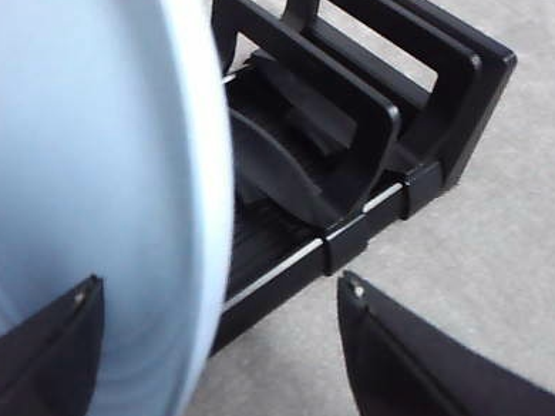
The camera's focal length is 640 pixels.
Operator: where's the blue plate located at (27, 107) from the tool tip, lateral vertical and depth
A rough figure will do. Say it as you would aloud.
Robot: Left by five centimetres, up by three centimetres, forward by five centimetres.
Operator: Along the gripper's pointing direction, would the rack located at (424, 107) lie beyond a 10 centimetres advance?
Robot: Yep.
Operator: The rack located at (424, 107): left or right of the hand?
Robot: Right.
